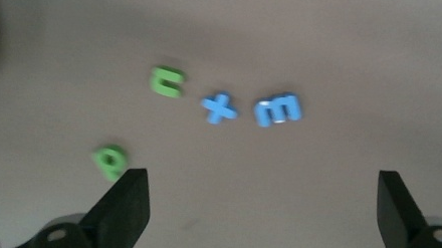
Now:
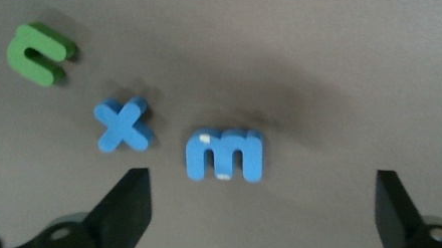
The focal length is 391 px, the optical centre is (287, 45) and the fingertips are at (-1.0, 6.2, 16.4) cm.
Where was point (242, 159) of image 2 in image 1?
[287, 109]
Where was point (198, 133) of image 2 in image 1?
[259, 101]
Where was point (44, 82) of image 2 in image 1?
[173, 95]
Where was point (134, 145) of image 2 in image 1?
[228, 116]
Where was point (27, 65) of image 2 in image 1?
[162, 88]
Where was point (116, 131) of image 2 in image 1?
[216, 111]
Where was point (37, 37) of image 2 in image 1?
[163, 73]
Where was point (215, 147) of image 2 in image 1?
[270, 106]
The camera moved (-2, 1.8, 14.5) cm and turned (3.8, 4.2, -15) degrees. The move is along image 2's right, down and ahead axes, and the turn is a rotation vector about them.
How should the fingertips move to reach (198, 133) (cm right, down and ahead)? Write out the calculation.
Match in image 1: (259, 101)
Lens distortion: small
Corrected for the turn = (259, 101) rotated by (-3.8, -4.2, 15) degrees = (213, 115)
Disparity in y = 115 - 133 = -18 px
Pixels from centre = 115 - 45 = 70 px
Depth = (focal length * move down - pixels from centre * move ahead) / disparity = (391 * 1.8 - 70 * 14.5) / (-18) = (703.8 - 1015) / (-18) = -311.2 / (-18) = 17.3 cm
Right of the camera = (x - centre x) * depth / focal length = (198 - 287) * 17.3 / 391 = -3.9 cm
Down from the camera = (y - centre y) * depth / focal length = (133 - 45) * 17.3 / 391 = 3.9 cm
From the fingertips = (right, down, depth) - fingertips = (-3.9, 3.9, 17.3) - (-1.0, 6.2, 16.4) = (-2.9, -2.3, 0.9) cm
Is that point where the fingertips would close? no
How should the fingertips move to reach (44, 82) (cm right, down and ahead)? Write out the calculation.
Match in image 1: (173, 95)
Lens distortion: small
Corrected for the turn = (173, 95) rotated by (-3.8, -4.2, 15) degrees = (127, 87)
Disparity in x = 127 - 44 = 83 px
Pixels from centre = 127 - 287 = -160 px
Depth = (focal length * move right - pixels from centre * move ahead) / disparity = (391 * (-2) - (-160) * 14.5) / 83 = (-782 - (-2320)) / 83 = 1538 / 83 = 18.5 cm
Right of the camera = (x - centre x) * depth / focal length = (44 - 287) * 18.5 / 391 = -11.5 cm
Down from the camera = (y - centre y) * depth / focal length = (82 - 45) * 18.5 / 391 = 1.8 cm
From the fingertips = (right, down, depth) - fingertips = (-11.5, 1.8, 18.5) - (-1.0, 6.2, 16.4) = (-10.5, -4.4, 2.1) cm
Is that point where the fingertips would close? no
